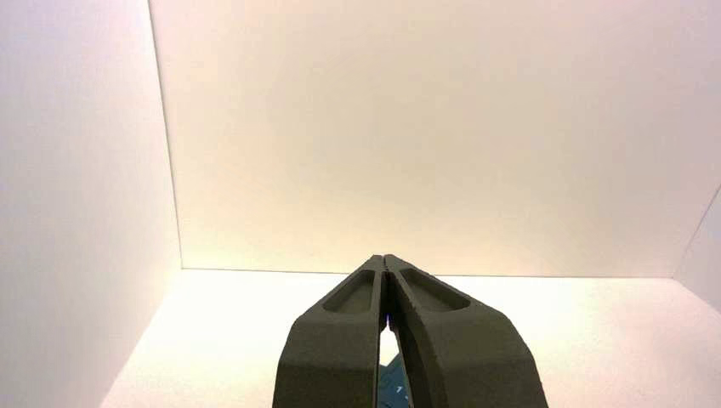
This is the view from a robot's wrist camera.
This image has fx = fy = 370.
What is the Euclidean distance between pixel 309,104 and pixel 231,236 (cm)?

Roughly 30.2 centimetres.

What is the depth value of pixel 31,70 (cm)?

Somewhere near 33.9 centimetres.

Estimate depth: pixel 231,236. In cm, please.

72.0 centimetres.

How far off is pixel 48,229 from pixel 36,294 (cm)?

Around 6.4 centimetres.

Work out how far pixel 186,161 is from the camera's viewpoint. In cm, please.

64.3 centimetres, roughly.

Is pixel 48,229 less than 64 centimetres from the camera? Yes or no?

Yes.

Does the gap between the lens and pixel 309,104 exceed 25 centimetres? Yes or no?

Yes.

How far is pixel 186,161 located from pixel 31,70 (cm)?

Close to 30.8 centimetres.

